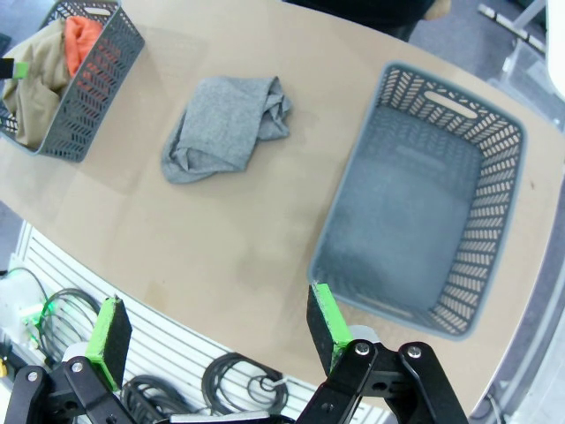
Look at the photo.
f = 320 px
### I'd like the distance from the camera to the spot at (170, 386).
62.8cm

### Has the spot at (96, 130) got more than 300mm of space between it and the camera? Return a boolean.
true

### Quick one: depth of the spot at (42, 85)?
38.9cm

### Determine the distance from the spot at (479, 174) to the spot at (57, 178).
77.2cm

